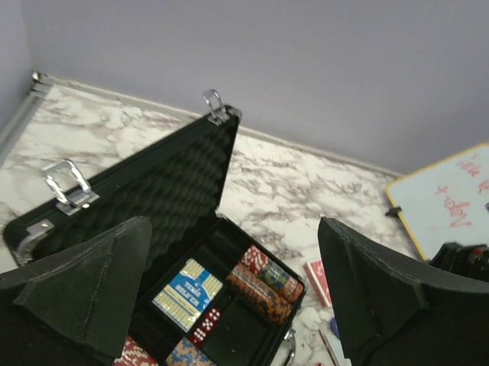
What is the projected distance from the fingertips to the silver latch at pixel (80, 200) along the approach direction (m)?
~0.061 meters

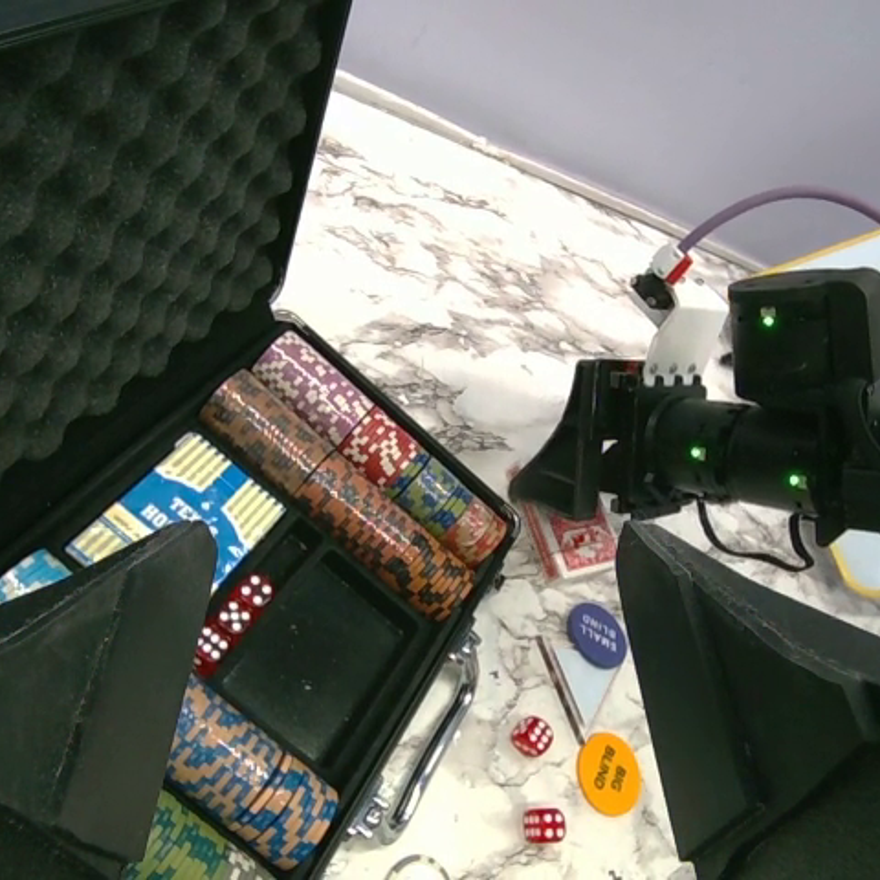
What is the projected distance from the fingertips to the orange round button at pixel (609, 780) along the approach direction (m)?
~0.048 meters

